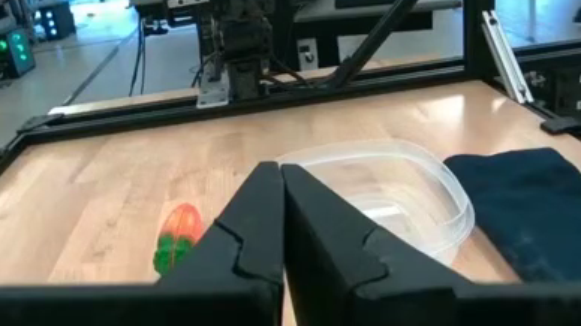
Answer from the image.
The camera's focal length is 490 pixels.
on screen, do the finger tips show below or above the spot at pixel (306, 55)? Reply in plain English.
The finger tips appear below the spot at pixel (306, 55) in the image.

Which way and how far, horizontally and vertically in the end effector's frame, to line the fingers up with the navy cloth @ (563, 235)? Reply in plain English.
Move the gripper 243 millimetres right and 170 millimetres down.

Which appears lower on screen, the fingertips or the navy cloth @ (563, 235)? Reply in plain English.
The navy cloth @ (563, 235) is lower in the shot.

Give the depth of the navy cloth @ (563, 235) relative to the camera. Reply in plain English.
The depth is 377 millimetres.

